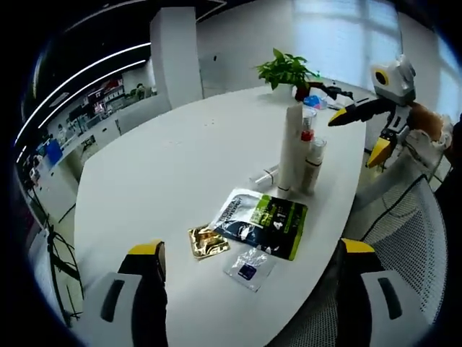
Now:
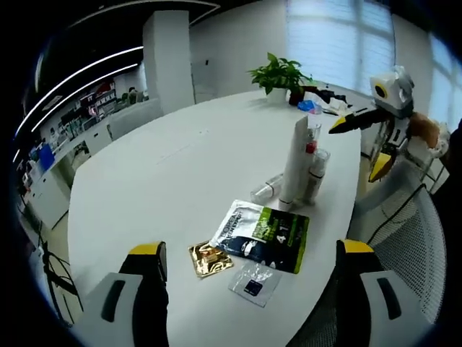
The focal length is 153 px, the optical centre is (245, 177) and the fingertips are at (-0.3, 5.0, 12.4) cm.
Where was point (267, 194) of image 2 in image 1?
[267, 182]
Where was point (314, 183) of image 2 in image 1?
[311, 171]
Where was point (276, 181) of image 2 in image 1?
[275, 170]
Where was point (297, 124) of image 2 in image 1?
[288, 110]
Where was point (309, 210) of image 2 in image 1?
[307, 198]
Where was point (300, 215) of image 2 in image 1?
[298, 203]
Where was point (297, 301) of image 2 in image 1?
[291, 288]
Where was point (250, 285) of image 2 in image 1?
[244, 269]
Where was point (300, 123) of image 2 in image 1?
[292, 109]
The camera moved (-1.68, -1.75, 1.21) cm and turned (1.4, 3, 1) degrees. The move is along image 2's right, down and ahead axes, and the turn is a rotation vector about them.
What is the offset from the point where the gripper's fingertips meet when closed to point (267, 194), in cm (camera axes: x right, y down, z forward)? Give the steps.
In image 1: (267, 182)
Lens distortion: small
Without the rotation = (267, 182) rotated by (-1.4, -3, -1) degrees = (259, 185)
Parallax in y = 185 - 194 = -9 px, too small to triangulate
Estimated depth ≈ 31.5 cm
Right of the camera = (x - centre x) * depth / focal length = (267 - 245) * 31.5 / 153 = 4.5 cm
Down from the camera = (y - centre y) * depth / focal length = (194 - 177) * 31.5 / 153 = 3.5 cm
Offset = (right, down, depth) - fingertips = (4.5, 3.5, 31.5) - (-0.3, 5.0, 12.4) = (4.8, -1.5, 19.1) cm
Between the fingers? no
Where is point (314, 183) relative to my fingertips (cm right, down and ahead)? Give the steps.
In image 1: (311, 171)
Lens distortion: too large to triangulate
Estimated depth ≈ 26.4 cm
Right of the camera ≈ 12.8 cm
Down from the camera ≈ 1.0 cm
Offset = (right, down, depth) - fingertips = (12.8, 1.0, 26.4) - (-0.3, 5.0, 12.4) = (13.1, -4.0, 14.0) cm
Between the fingers? no
